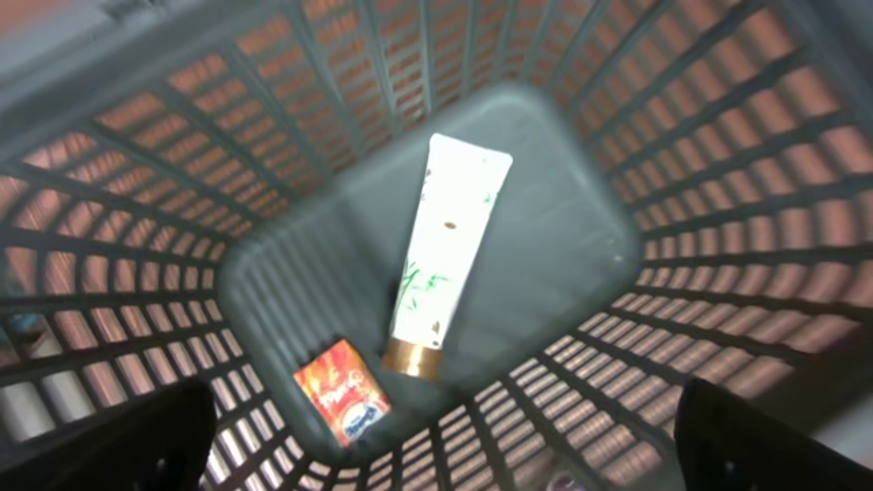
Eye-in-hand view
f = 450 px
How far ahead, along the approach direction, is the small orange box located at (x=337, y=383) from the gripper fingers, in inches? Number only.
8.1

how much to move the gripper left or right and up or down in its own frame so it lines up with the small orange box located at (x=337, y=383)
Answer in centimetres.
left by 8.2, down by 18.9

